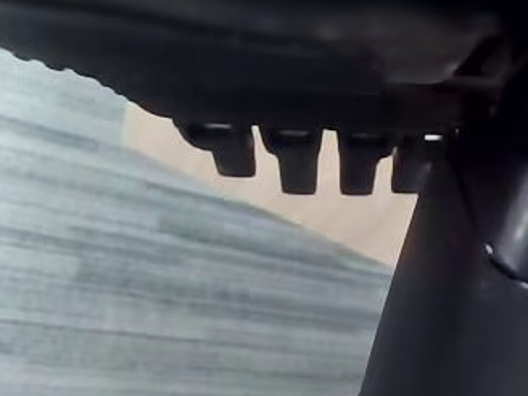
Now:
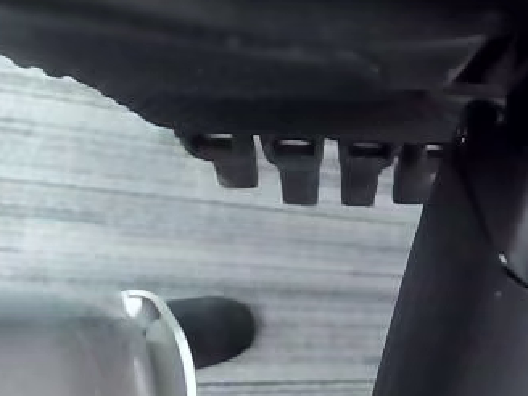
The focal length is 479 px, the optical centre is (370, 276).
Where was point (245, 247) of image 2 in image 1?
[146, 374]
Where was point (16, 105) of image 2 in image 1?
out of view
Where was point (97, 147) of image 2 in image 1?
[15, 283]
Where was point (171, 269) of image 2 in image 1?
out of view
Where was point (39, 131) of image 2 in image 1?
out of view
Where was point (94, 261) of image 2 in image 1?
out of view
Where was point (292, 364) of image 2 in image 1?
out of view
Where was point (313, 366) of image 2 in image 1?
out of view
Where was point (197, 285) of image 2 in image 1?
out of view
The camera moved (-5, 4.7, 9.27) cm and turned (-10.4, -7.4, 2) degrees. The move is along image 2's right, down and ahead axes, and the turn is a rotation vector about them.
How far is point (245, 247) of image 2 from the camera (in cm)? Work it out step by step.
Same point in image 1: (146, 374)
Lens distortion: small
Corrected for the turn = (146, 374) rotated by (10.4, 7.4, -2) degrees = (223, 289)
Shift in y = 289 - 247 = 42 px
Pixels from centre = 289 - 276 = 13 px
Depth = (focal length * move down - pixels from centre * move ahead) / shift = (479 * 4.7 - 13 * 9.27) / 42 = (2251.3 - 120.51) / 42 = 2130.79 / 42 = 50.7 cm
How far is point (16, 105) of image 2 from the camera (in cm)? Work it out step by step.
Same point in image 1: out of view, so can't triangulate
Depth by eye ≈ 45.3 cm
